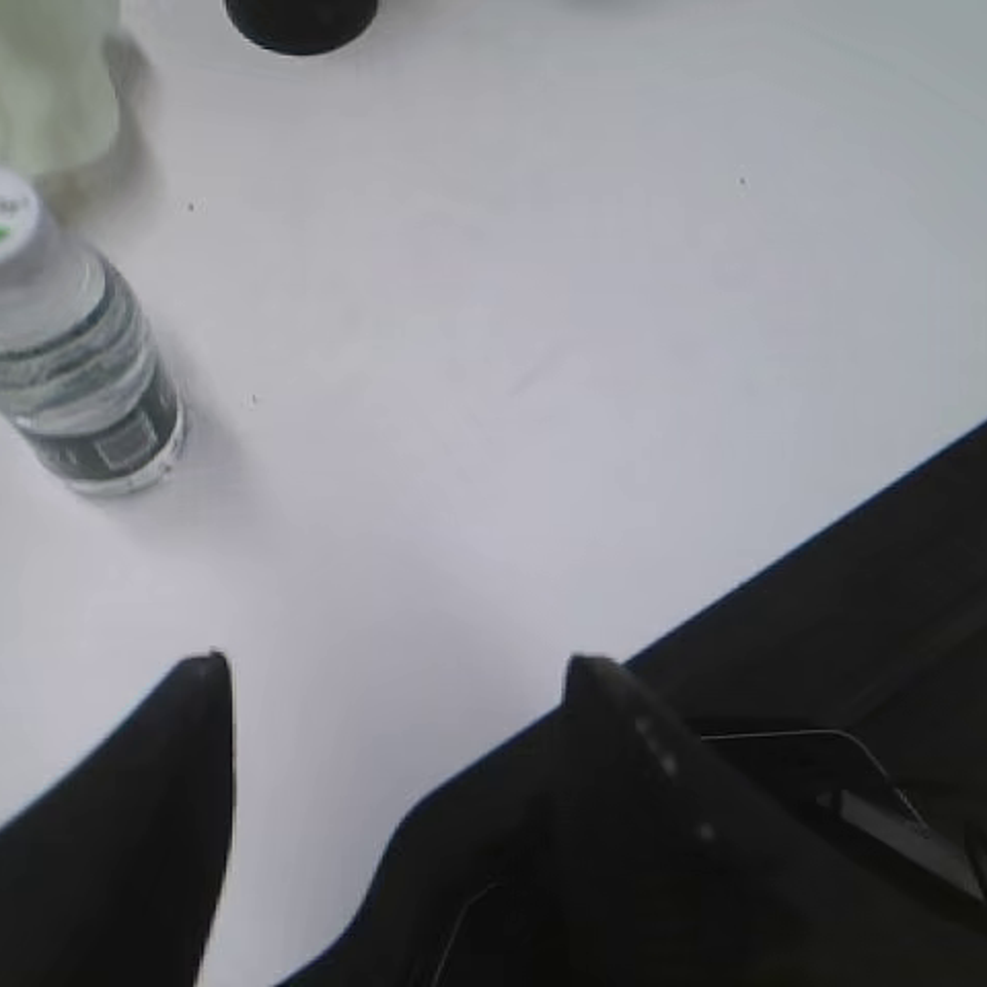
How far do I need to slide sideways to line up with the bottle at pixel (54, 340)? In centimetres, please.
9.8 left
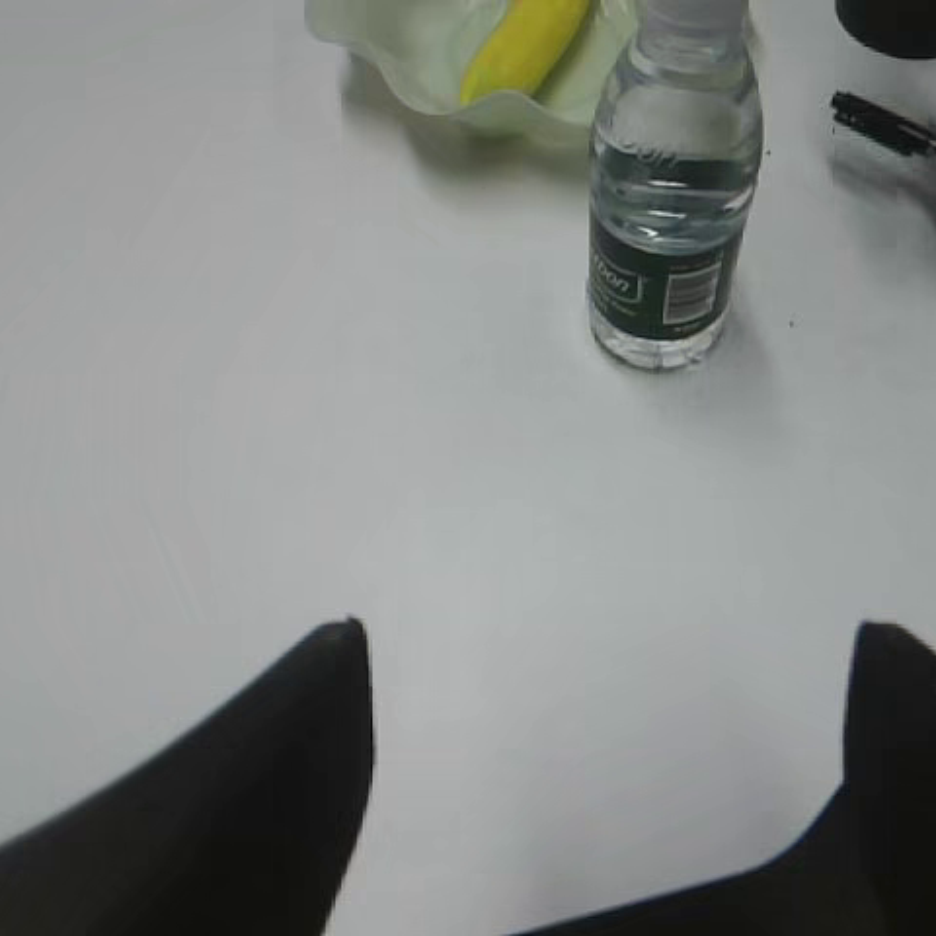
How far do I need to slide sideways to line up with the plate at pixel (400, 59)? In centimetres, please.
9.7 left
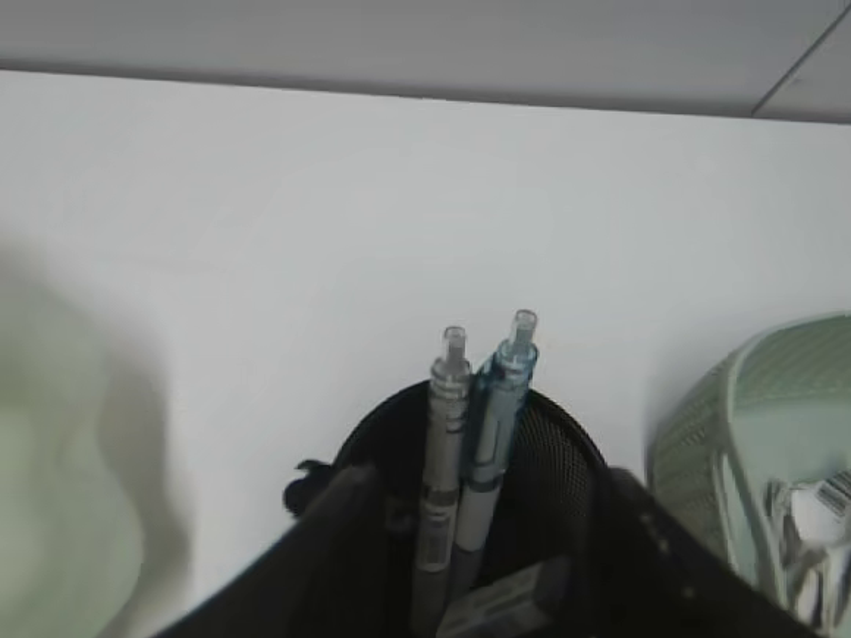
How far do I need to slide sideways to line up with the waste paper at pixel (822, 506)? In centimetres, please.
15.0 right
